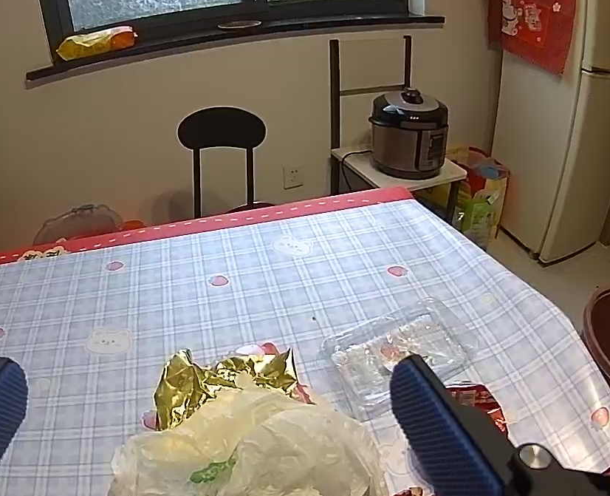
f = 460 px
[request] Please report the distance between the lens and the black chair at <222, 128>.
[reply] 1.19 metres
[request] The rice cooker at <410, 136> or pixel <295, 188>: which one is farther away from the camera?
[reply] pixel <295, 188>
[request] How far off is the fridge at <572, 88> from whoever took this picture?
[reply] 1.41 metres
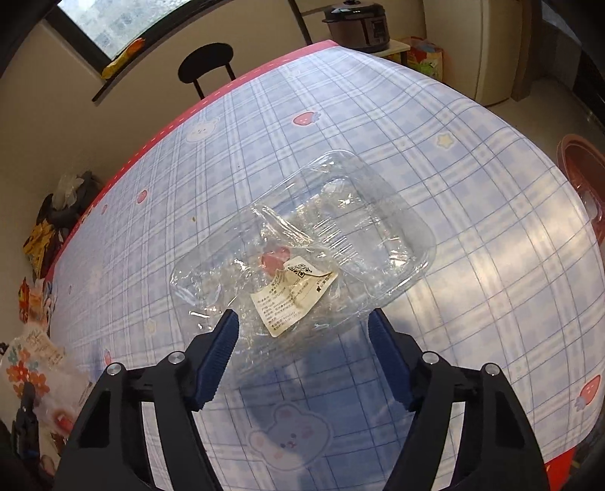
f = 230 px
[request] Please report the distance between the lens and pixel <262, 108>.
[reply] 0.26 metres
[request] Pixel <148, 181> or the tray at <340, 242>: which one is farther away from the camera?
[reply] pixel <148, 181>
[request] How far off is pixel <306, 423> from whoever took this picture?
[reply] 0.13 metres
